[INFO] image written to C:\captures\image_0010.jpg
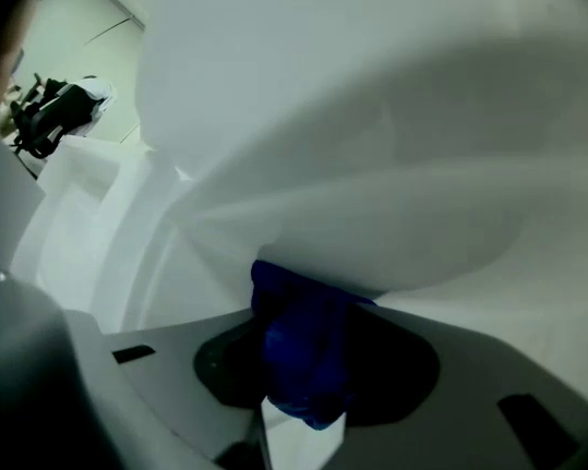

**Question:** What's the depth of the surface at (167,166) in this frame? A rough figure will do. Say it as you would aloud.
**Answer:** Eighty-five millimetres.

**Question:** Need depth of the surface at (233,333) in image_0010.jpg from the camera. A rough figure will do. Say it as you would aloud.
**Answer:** Sixty-three millimetres.

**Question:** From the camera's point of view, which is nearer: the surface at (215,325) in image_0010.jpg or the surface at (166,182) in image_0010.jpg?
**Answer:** The surface at (215,325) in image_0010.jpg.

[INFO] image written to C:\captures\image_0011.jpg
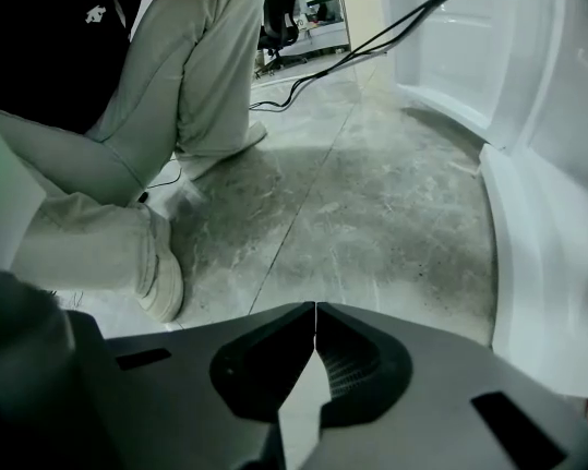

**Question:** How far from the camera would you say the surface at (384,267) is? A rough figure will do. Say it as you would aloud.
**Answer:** One hundred sixty-six millimetres.

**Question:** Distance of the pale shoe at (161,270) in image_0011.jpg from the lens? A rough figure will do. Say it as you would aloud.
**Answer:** Two hundred forty-four millimetres.

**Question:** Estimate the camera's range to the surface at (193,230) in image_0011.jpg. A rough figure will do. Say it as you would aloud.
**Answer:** Three hundred twenty-three millimetres.

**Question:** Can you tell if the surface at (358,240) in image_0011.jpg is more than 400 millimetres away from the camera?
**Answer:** Nope.

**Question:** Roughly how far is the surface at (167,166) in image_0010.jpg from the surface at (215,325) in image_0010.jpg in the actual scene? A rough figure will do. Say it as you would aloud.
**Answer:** Ninety-four millimetres.

